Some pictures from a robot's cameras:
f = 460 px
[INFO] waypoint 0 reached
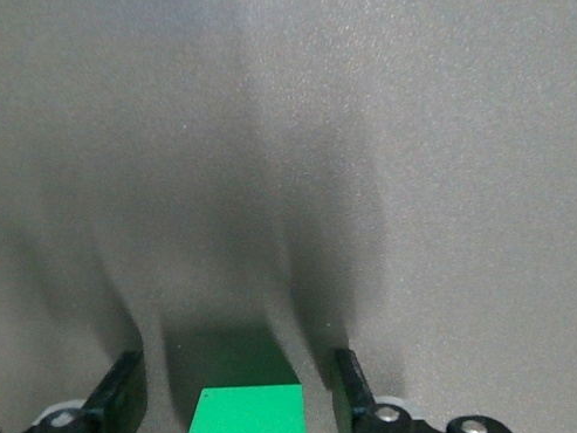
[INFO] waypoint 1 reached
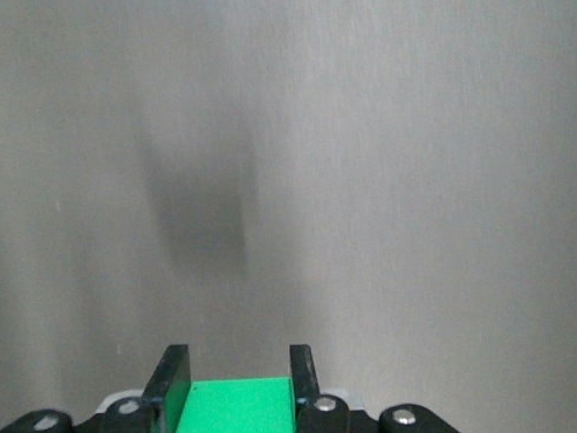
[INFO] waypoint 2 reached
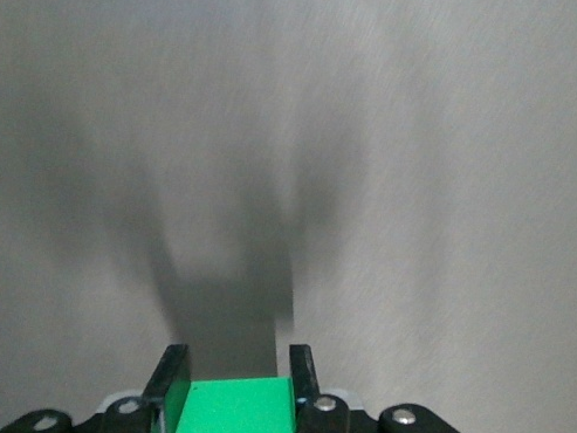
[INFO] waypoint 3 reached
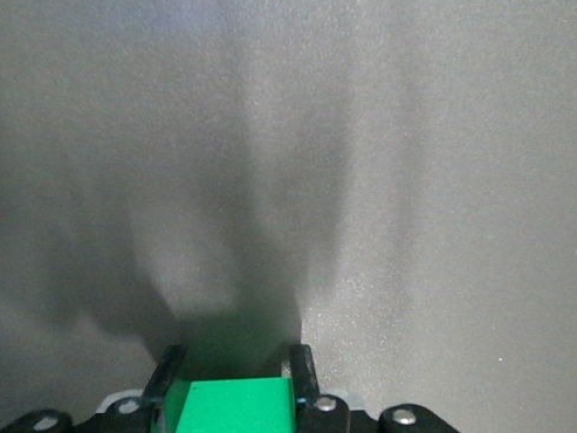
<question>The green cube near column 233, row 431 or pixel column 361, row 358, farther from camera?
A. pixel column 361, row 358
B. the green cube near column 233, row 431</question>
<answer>A</answer>
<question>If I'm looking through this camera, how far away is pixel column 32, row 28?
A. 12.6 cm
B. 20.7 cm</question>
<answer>A</answer>
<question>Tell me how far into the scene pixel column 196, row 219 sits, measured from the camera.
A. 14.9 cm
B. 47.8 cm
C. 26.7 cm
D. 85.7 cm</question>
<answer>A</answer>
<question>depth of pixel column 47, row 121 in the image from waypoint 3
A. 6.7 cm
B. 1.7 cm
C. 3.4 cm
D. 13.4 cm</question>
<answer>D</answer>
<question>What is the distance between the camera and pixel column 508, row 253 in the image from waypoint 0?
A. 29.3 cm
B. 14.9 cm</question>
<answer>B</answer>
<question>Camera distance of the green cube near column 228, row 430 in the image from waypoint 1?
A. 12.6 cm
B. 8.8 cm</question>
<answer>A</answer>
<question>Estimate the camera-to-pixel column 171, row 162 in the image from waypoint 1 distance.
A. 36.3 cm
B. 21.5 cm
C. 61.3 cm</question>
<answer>B</answer>
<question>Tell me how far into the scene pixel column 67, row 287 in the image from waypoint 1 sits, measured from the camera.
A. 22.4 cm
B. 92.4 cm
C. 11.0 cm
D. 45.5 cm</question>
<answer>A</answer>
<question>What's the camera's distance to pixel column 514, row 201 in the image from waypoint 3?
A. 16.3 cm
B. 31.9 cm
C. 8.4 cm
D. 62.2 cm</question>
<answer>A</answer>
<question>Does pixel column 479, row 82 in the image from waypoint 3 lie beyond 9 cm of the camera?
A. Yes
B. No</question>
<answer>A</answer>
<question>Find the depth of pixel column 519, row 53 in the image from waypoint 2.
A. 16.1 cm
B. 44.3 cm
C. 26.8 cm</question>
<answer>A</answer>
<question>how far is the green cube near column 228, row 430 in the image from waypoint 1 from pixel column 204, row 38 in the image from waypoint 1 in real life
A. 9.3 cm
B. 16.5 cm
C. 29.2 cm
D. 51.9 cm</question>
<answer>B</answer>
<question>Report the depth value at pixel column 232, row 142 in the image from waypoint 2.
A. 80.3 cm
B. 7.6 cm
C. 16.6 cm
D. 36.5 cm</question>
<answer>C</answer>
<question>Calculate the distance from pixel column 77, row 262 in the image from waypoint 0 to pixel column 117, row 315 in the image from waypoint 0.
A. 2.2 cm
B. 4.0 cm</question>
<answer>A</answer>
